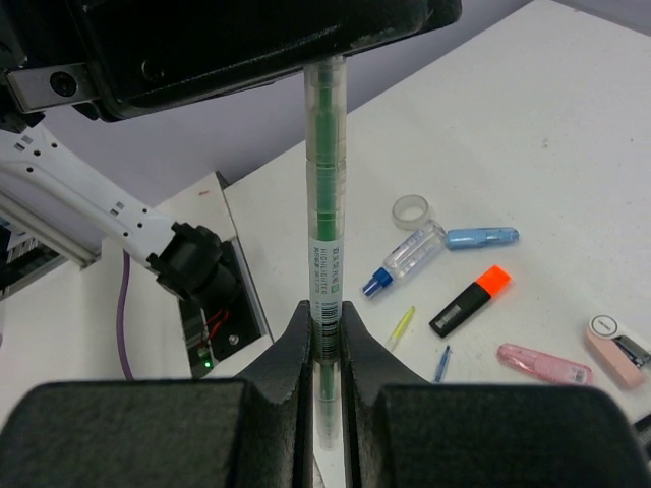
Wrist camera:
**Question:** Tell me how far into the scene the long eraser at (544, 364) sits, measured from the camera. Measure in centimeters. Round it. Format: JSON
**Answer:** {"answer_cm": 39}

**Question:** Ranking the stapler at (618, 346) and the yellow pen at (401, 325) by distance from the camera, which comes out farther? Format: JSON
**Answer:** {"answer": "yellow pen"}

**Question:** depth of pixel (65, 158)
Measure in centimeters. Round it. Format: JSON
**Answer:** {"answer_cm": 42}

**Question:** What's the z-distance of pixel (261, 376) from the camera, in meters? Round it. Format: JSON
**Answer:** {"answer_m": 0.08}

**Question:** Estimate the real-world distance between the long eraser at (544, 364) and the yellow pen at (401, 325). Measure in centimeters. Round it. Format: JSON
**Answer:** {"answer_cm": 15}

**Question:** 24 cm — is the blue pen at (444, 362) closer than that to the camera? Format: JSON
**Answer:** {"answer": false}

